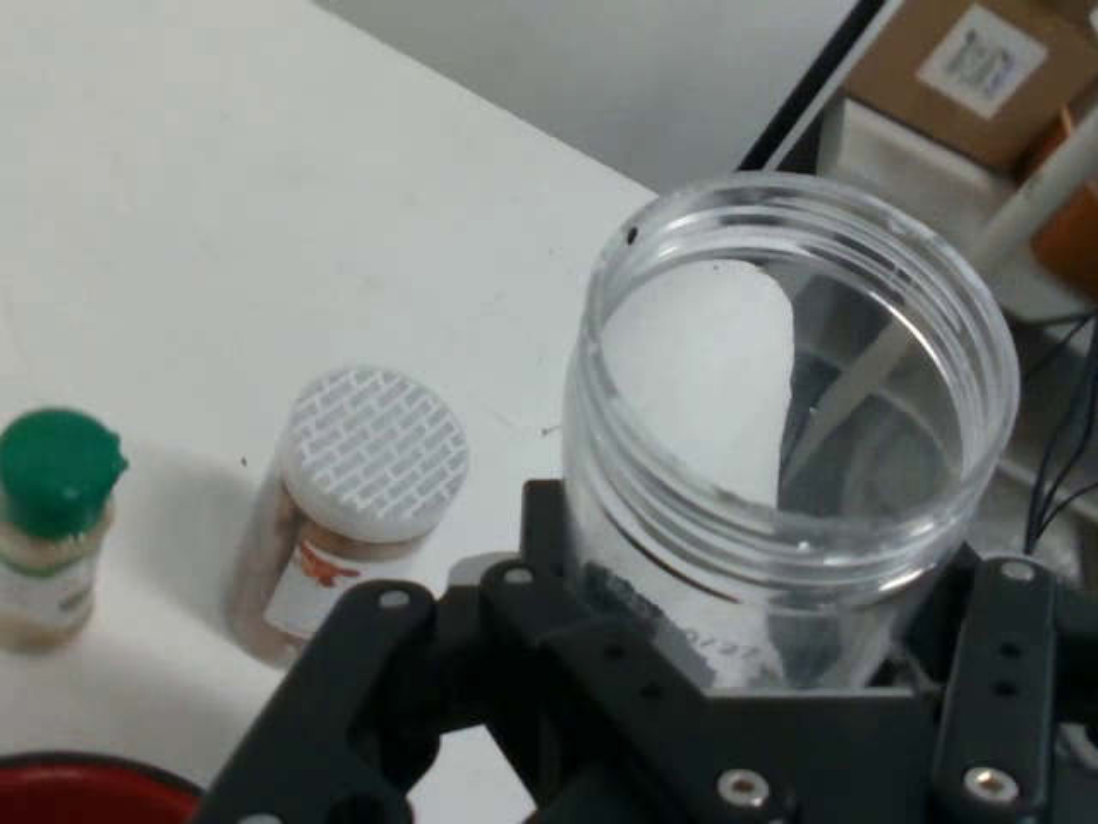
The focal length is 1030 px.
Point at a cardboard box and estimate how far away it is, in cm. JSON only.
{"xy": [970, 71], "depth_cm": 112.7}
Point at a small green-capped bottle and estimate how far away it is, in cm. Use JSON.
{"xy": [55, 517], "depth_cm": 32.2}
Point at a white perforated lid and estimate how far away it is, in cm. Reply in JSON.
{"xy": [364, 490], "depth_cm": 34.3}
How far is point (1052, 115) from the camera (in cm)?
114.9
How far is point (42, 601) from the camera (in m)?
0.358
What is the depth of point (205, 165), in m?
0.569
